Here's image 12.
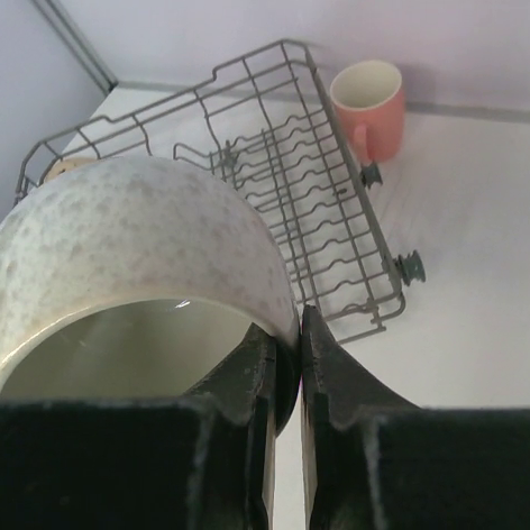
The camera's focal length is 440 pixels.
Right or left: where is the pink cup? right
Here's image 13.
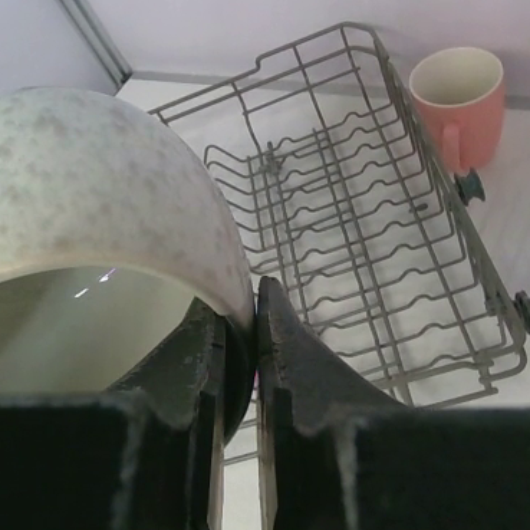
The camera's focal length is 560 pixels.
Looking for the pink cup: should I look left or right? right
